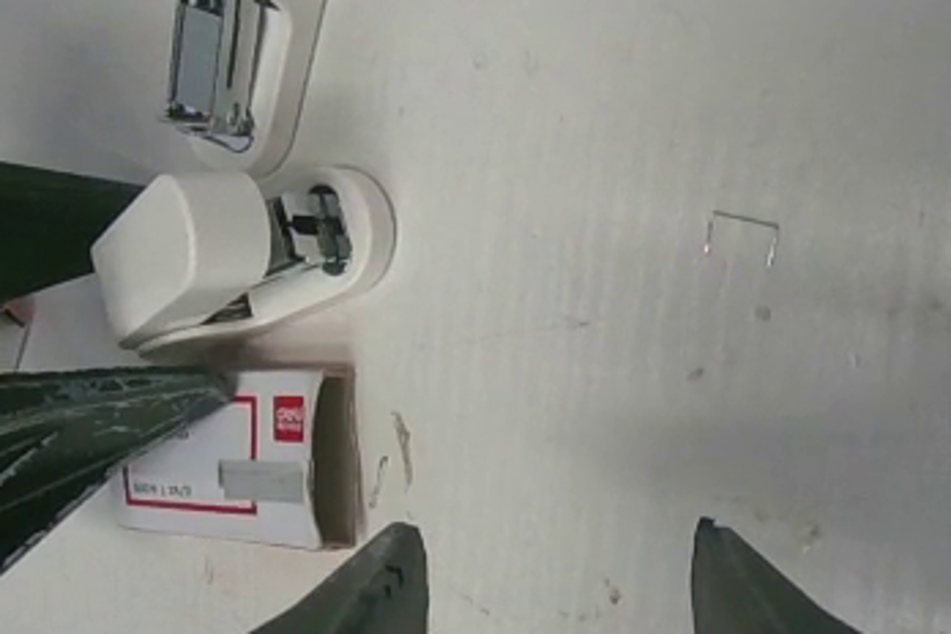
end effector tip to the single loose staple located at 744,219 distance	2.8 inches
